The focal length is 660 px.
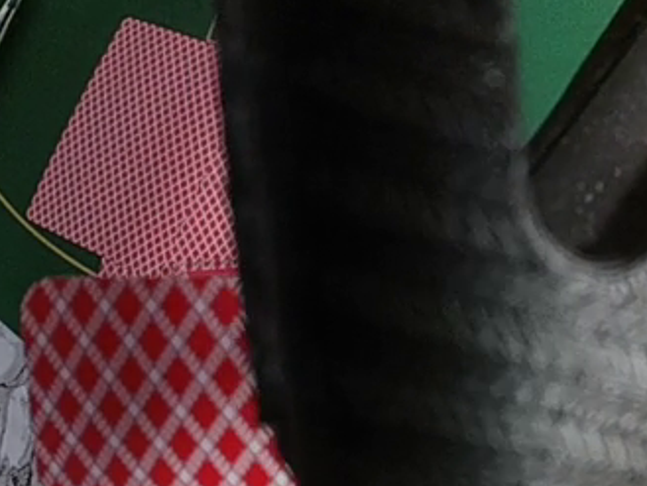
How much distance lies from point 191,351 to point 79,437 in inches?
0.51

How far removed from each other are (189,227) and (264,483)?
0.618 ft

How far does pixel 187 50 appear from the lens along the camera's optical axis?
0.244 metres

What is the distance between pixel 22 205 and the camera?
244 mm

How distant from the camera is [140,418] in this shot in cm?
5.1

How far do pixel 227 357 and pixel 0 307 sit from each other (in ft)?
0.736

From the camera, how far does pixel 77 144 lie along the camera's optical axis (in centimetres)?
24.4

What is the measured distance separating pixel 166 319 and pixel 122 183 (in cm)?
20.1

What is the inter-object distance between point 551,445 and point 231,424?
0.102 feet

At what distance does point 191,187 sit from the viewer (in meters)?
0.235

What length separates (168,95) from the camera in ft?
0.795

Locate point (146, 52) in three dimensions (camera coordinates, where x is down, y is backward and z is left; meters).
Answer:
(-0.075, -0.247, 0.069)

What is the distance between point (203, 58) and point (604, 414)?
0.238m

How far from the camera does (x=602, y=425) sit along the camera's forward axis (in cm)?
2.5

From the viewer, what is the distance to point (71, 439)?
0.052 m

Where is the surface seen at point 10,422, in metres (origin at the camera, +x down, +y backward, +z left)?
(0.066, -0.235, 0.124)

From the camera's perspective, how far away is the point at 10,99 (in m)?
0.253

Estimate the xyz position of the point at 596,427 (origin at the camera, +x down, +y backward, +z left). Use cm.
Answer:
(0.7, -2.5, -1.1)
